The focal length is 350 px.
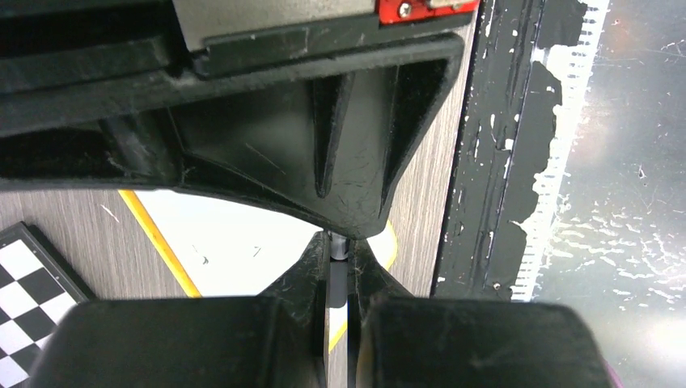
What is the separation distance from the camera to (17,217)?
1.223ft

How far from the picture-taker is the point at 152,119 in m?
0.06

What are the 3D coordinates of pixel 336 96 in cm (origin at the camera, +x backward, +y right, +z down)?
(-7.6, -0.1, -2.2)

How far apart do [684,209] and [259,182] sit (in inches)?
21.84

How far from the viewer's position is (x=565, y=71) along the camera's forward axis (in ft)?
1.20

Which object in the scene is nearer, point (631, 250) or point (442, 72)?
point (442, 72)

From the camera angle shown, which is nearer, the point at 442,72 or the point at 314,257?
the point at 442,72

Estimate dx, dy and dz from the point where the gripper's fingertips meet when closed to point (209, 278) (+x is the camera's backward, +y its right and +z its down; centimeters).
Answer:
(-7.1, -8.2, 3.4)

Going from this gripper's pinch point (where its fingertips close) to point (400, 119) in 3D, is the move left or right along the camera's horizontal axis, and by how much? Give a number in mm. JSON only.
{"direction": "right", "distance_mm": 18}

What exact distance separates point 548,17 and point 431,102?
0.36 meters

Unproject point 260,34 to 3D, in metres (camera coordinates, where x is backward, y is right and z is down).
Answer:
(-0.048, -0.011, -0.023)

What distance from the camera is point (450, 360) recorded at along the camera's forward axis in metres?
0.03

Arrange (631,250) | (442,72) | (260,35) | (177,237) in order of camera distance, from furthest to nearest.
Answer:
(631,250)
(177,237)
(442,72)
(260,35)

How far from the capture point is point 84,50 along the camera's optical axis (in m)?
0.04

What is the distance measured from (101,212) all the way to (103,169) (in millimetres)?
385

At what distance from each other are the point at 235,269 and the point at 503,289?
0.35 metres

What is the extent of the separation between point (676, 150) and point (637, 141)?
51mm

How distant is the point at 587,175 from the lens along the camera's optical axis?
40.2 centimetres

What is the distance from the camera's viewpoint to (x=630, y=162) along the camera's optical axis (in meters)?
0.40

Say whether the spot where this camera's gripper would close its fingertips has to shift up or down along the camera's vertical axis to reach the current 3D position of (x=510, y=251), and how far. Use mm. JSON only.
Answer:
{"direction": "down", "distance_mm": 50}

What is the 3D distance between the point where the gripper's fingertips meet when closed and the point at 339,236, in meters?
0.02

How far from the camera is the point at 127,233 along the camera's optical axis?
38.8 centimetres

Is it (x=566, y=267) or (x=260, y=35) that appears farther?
(x=566, y=267)

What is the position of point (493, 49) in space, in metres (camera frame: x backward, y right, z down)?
(-0.357, 0.155, -0.151)

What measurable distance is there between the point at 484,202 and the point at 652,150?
202 millimetres

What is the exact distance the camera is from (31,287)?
37.7cm

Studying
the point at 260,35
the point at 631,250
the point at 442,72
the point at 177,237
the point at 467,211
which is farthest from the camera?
the point at 631,250
